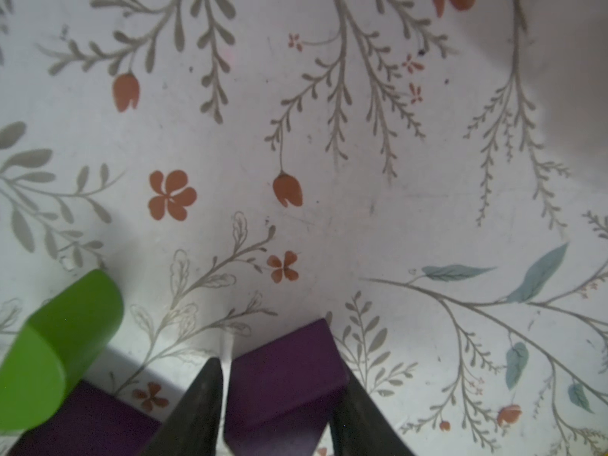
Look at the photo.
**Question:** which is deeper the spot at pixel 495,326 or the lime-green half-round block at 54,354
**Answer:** spot at pixel 495,326

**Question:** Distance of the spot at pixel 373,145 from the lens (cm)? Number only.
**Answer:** 8.3

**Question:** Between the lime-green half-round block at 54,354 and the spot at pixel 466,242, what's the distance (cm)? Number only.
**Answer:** 13.1

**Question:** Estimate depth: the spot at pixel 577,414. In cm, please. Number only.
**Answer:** 12.6

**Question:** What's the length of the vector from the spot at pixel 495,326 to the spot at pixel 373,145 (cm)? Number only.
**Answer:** 8.4

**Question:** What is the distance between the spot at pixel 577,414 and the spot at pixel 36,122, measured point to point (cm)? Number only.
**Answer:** 23.1

